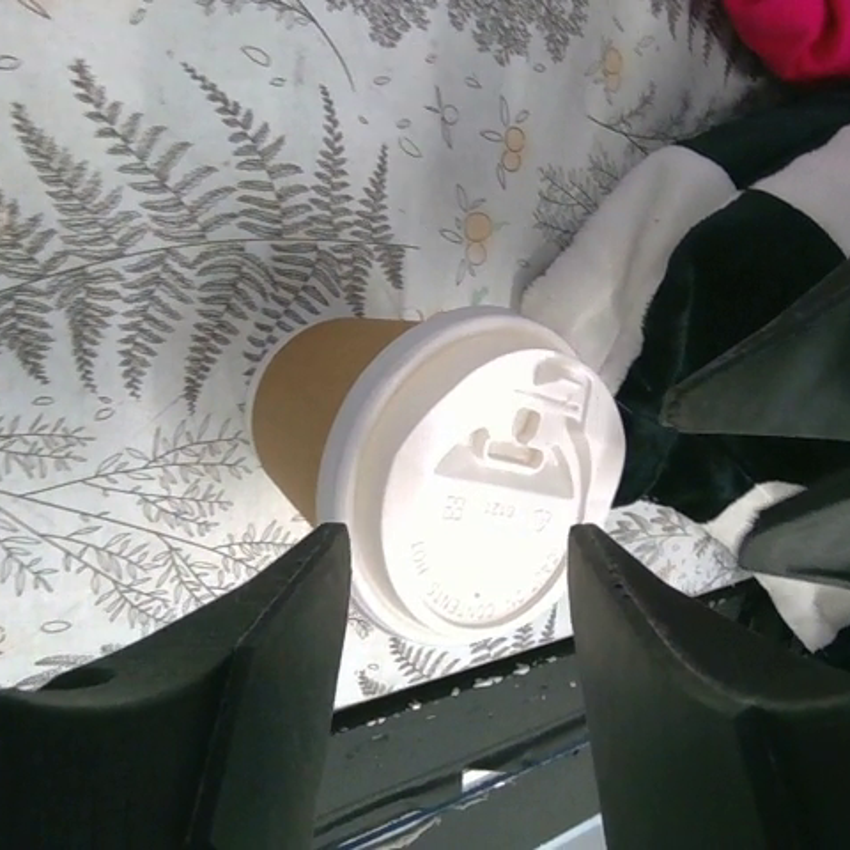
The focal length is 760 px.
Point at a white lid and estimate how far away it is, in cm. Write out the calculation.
Pixel: (477, 438)
Edge pixels: (389, 630), (541, 325)
Span in pixels = sqrt((541 - 389)^2 + (630 - 325)^2) = 341 px
Actual span: about 8.5 cm
Depth = focal length * actual span / span in pixels = 760 * 8.5 / 341 = 18.9 cm
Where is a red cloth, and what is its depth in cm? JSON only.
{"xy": [820, 39], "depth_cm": 33.7}
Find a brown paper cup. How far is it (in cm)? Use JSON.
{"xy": [310, 372], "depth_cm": 22.6}
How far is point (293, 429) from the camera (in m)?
0.223
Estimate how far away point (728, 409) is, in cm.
22.8
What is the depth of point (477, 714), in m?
0.366
